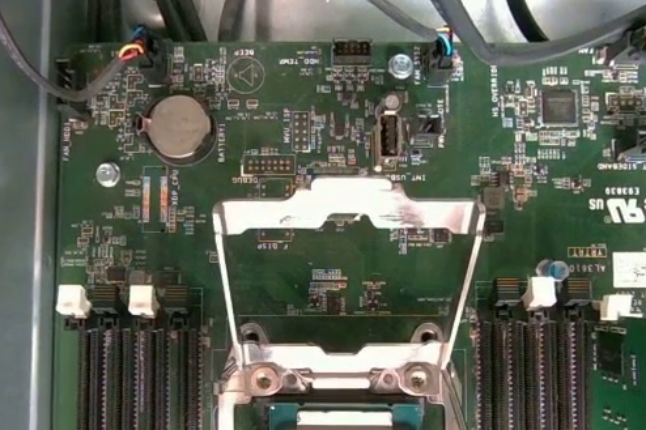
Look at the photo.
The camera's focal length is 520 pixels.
[request] Can I get the width of the chip @ 559,103?
[reply] About 11 mm, judging by the image.
[request] At what distance from the camera does the chip @ 559,103 appear?
[reply] It's about 168 mm away.
